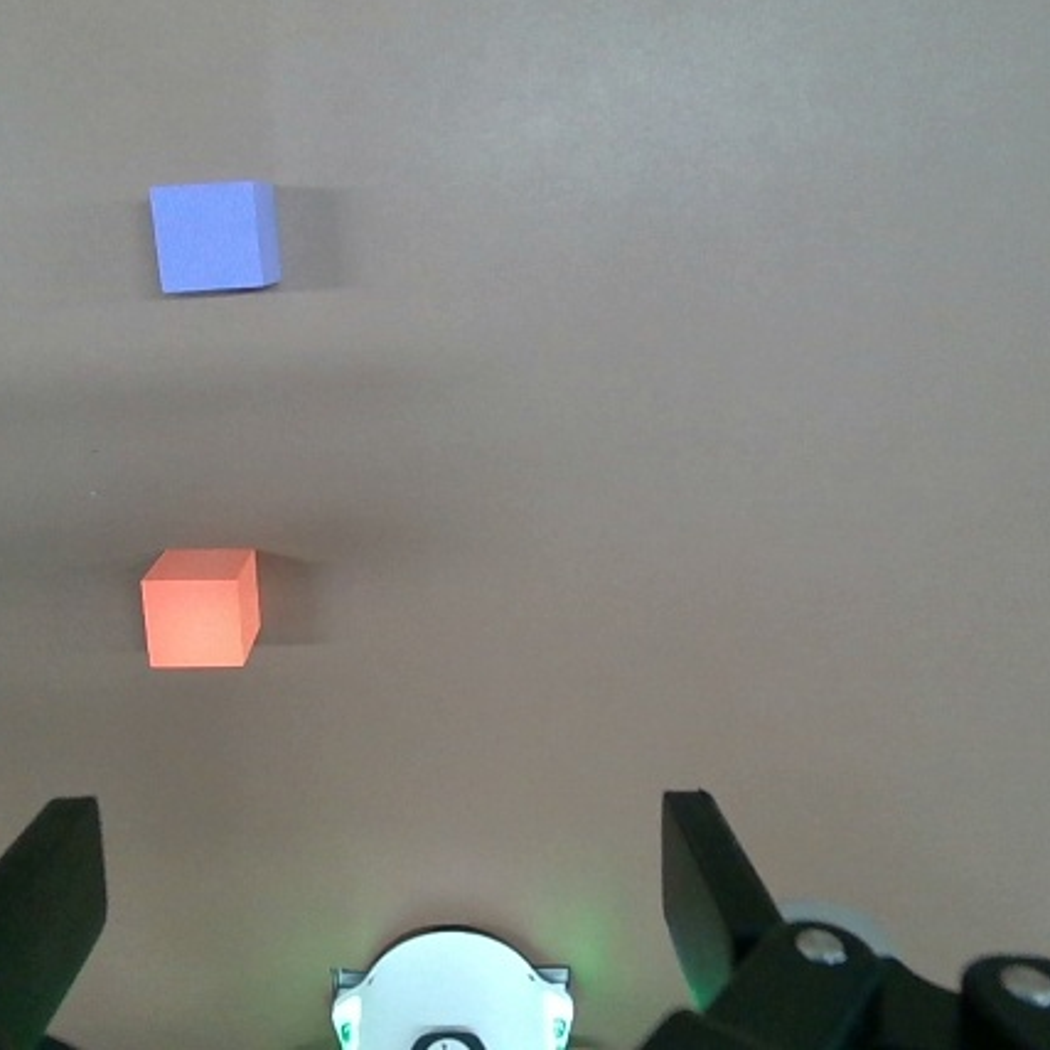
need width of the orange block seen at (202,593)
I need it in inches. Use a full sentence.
The true width of the orange block seen at (202,593) is 2.8 in.
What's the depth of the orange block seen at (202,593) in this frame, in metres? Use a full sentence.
In this image, the depth of the orange block seen at (202,593) is roughly 0.605 m.
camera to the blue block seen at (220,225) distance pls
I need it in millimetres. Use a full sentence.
Relative to the camera, the blue block seen at (220,225) sits at a depth of 545 mm.
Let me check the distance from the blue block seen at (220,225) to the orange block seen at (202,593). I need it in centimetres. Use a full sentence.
The distance separating the blue block seen at (220,225) and the orange block seen at (202,593) is roughly 22.9 cm.
